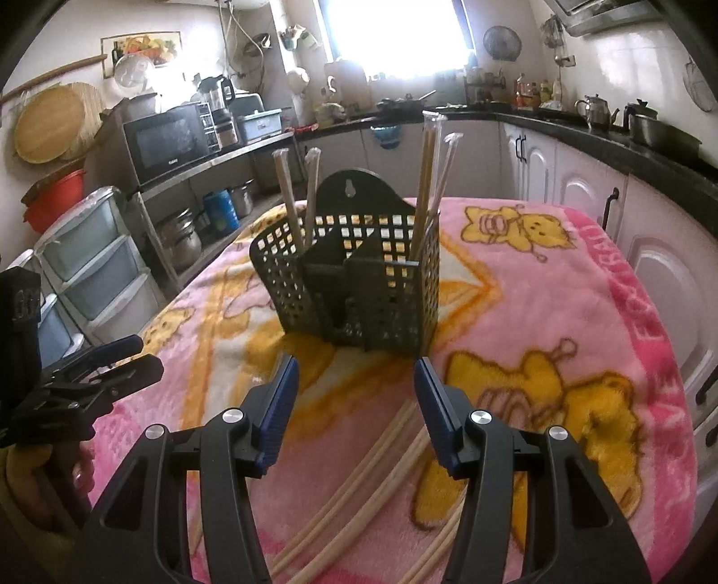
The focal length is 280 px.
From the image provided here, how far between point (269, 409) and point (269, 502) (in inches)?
6.01

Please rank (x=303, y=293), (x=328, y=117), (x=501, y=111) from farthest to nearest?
(x=328, y=117) → (x=501, y=111) → (x=303, y=293)

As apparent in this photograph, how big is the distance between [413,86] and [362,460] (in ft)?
7.315

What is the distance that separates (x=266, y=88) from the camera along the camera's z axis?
1.533m

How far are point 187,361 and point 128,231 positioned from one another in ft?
2.478

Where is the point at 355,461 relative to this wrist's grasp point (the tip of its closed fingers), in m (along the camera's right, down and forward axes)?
(-0.002, 0.092, 0.057)

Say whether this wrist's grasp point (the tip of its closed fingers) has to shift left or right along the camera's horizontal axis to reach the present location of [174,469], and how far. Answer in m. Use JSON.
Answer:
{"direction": "left", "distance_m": 0.056}

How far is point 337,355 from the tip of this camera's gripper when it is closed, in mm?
154

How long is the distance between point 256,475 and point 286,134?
1.773 meters

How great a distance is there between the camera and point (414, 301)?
0.212 metres

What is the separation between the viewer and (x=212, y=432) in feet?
0.218

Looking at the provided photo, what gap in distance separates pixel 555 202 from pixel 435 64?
1.622 meters

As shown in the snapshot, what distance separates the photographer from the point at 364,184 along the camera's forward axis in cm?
24.7

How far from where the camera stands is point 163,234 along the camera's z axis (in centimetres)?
82.6

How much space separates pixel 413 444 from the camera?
0.616 ft

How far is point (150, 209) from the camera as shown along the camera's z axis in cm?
102.1

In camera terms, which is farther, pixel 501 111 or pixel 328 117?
pixel 328 117

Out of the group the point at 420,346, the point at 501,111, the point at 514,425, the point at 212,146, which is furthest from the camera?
the point at 501,111

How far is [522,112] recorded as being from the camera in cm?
88.2

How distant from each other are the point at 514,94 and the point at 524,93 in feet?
0.722

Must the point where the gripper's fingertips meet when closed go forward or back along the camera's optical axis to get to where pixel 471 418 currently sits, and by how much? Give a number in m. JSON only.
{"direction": "back", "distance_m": 0.055}

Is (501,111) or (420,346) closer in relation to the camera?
(420,346)

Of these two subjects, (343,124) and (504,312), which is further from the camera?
(343,124)

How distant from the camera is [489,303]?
0.291 metres

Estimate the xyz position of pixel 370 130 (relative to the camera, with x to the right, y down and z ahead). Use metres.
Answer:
(0.083, -0.974, 1.424)

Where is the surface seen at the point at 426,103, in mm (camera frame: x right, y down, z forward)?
(476, -1299, 1497)

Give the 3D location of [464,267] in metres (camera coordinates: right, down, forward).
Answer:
(0.146, -0.038, 0.354)
